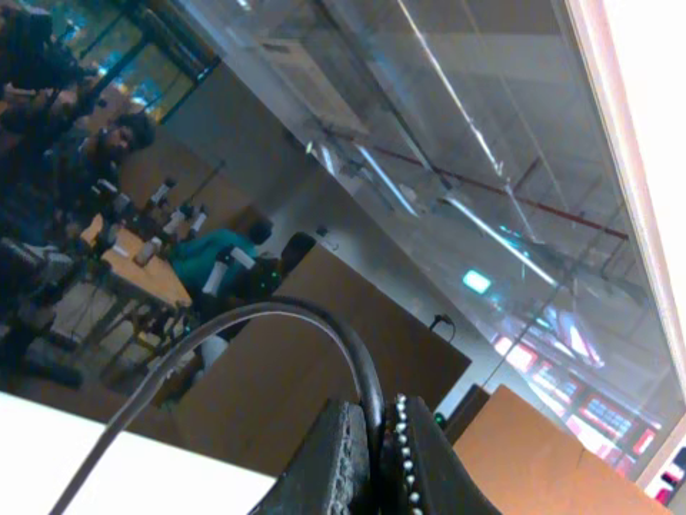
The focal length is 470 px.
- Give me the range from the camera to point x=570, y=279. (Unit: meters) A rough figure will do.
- 2.97 m
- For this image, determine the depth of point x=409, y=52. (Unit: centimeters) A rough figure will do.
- 262 cm
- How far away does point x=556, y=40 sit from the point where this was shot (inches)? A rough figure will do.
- 82 in
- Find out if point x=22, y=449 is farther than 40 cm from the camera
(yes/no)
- yes
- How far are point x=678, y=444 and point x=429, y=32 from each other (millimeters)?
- 2386 mm
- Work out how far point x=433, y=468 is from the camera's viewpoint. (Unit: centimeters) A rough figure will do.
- 6 cm
